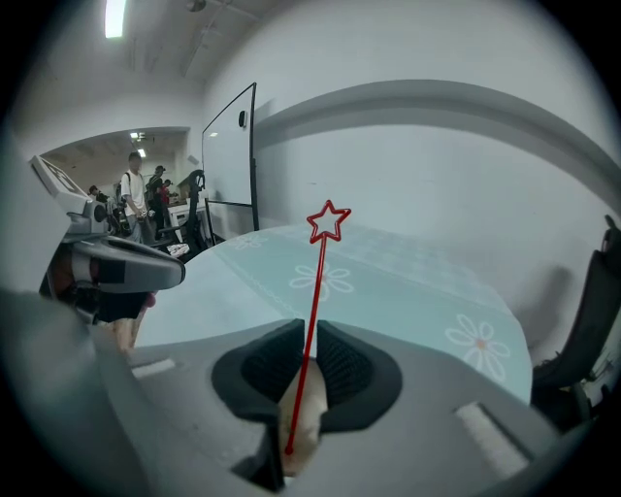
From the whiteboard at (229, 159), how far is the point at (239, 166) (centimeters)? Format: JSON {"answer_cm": 18.9}
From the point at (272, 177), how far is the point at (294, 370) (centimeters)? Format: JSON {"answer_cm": 135.9}
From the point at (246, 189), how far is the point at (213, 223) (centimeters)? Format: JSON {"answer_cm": 208.2}
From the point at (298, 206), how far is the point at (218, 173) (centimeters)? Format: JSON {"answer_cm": 89.7}
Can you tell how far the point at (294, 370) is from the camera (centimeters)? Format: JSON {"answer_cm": 8.4}
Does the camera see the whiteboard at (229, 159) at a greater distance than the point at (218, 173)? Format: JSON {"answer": false}
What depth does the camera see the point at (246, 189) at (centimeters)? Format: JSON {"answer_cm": 96.1}
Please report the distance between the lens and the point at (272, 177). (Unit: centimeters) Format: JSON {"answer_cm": 119.4}
